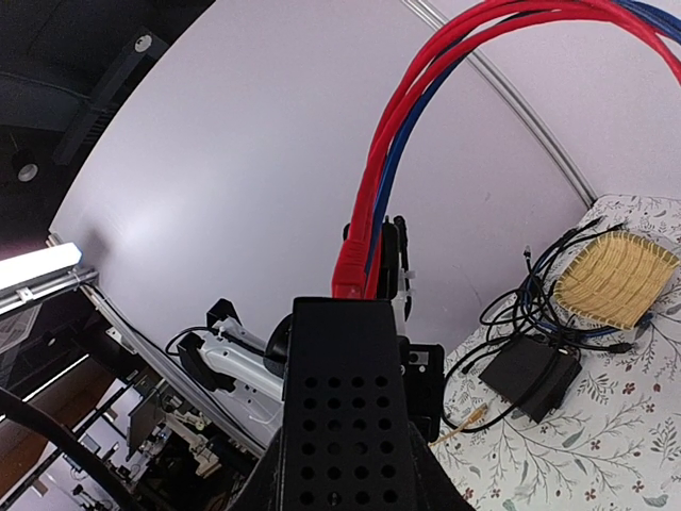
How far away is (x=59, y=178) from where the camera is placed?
2.507m

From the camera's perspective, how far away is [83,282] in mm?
740

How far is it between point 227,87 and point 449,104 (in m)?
0.478

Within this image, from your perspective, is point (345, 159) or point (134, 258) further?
point (134, 258)

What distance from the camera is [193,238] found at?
766 mm

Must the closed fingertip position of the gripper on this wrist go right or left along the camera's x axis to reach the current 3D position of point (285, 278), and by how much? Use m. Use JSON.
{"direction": "left", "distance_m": 0.123}

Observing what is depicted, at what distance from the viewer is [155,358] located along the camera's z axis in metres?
0.806

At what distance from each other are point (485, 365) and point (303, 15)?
799 mm

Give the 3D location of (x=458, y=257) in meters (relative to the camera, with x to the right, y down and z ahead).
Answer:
(0.251, 0.007, 0.760)

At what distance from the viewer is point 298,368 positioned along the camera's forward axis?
0.270 feet

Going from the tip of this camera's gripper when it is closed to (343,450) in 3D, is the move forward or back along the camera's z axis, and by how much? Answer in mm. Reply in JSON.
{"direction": "back", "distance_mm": 28}

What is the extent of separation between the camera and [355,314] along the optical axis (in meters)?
0.096

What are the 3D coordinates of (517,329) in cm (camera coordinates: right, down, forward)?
(29.6, 12.8, 55.5)

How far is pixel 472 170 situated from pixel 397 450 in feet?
2.444

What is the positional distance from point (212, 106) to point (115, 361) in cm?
70.2

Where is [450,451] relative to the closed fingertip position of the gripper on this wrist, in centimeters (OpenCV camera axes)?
(16.8, 25.8, 40.0)

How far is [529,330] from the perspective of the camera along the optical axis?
565mm

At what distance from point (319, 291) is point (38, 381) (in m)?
4.942

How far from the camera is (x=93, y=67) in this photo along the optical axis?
2.279 m

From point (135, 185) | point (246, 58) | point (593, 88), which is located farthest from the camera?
point (135, 185)

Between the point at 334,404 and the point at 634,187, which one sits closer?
the point at 334,404

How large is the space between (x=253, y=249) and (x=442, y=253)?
405 millimetres

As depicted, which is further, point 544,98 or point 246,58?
point 246,58

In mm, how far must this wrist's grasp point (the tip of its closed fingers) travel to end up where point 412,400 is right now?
129

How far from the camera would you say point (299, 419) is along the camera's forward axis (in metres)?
0.071

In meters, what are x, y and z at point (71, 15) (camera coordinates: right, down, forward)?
(-1.994, -1.756, 1.744)

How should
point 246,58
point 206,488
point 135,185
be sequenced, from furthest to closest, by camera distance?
point 206,488, point 135,185, point 246,58
